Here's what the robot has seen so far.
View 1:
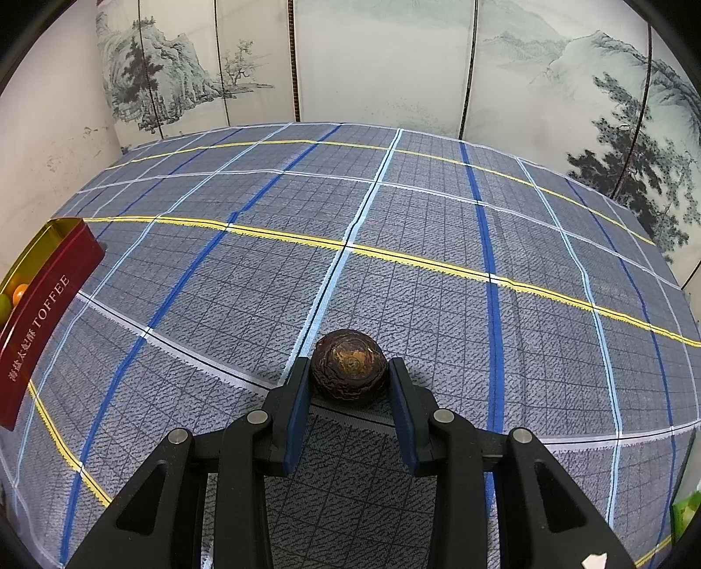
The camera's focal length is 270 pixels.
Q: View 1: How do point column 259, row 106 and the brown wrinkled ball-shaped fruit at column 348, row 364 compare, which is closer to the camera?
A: The brown wrinkled ball-shaped fruit at column 348, row 364.
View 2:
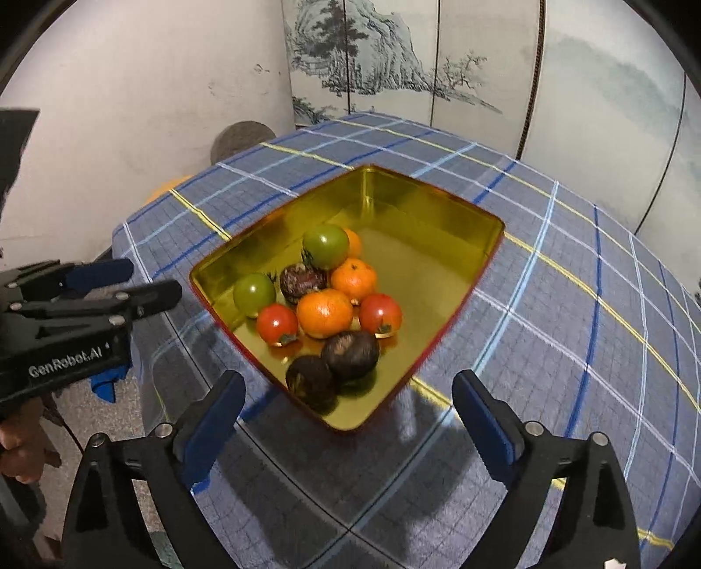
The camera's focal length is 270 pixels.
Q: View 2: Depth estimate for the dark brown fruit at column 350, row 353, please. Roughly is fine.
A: 0.17 meters.
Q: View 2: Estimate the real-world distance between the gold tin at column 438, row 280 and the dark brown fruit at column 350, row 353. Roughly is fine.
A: 0.12 meters.
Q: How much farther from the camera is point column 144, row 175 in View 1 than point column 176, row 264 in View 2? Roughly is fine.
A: 0.06 meters.
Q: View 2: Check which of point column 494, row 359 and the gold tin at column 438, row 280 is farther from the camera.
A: The gold tin at column 438, row 280.
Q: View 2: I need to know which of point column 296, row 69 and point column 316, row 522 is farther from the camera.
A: Point column 296, row 69.
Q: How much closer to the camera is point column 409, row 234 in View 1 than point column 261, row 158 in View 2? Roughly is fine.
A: 0.24 meters.
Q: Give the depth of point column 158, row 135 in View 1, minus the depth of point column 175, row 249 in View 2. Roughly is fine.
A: 0.72 meters.
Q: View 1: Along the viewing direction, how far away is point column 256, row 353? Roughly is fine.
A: 0.13 meters.
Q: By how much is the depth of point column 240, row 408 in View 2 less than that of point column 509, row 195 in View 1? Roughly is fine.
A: 0.16 meters.
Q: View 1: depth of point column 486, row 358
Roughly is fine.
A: 0.13 meters.
